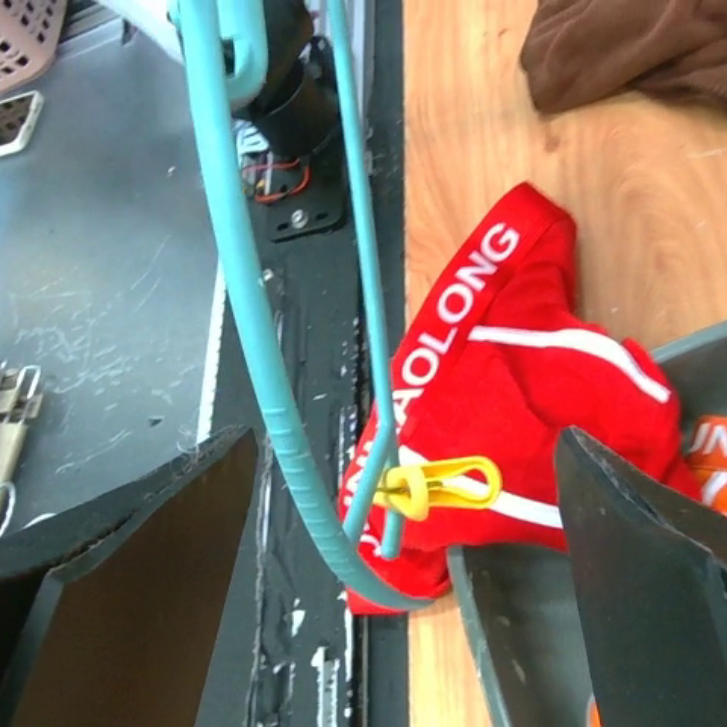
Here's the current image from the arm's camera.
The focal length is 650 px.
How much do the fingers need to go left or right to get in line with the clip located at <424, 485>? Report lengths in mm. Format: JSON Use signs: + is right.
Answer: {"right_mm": 4}
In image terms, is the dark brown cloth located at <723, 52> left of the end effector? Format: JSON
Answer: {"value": false}
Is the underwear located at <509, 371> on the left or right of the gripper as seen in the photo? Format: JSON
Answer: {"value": "right"}
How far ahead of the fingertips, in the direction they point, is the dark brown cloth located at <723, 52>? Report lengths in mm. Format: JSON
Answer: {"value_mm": 333}
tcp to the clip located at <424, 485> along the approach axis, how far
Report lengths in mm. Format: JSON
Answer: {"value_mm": 26}
